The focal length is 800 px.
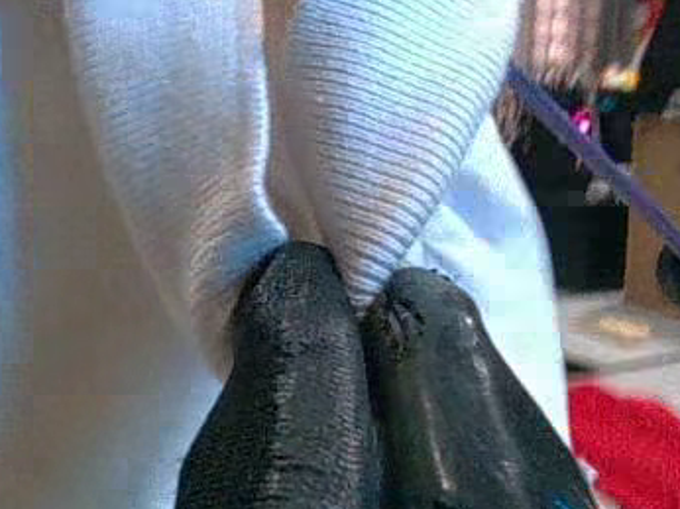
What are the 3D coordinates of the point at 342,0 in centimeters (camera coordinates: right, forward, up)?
(0.0, 8.4, 2.7)

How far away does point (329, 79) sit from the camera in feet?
0.275

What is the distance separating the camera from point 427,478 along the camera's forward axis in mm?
62

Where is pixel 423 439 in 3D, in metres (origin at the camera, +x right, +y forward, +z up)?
(0.007, 0.065, -0.015)

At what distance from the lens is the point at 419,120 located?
84 millimetres

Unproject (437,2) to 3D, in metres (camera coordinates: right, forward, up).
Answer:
(0.010, 0.086, 0.027)

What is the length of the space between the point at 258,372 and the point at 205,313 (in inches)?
0.75

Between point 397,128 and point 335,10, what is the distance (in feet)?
0.047

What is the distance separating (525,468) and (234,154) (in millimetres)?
46

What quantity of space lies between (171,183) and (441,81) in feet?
0.108

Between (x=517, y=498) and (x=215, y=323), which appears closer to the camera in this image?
(x=517, y=498)

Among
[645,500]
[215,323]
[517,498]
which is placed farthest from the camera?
[645,500]

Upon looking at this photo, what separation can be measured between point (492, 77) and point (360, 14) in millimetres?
16

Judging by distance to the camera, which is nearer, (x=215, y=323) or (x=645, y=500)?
(x=215, y=323)

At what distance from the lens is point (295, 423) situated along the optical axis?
0.210ft

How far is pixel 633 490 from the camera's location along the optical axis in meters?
0.686

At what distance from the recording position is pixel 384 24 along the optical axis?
0.084m

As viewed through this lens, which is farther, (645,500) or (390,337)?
(645,500)

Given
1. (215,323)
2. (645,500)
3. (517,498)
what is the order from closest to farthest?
(517,498)
(215,323)
(645,500)

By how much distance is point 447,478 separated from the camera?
6.2cm

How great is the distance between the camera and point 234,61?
0.092 meters

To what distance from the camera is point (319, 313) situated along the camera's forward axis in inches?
2.95
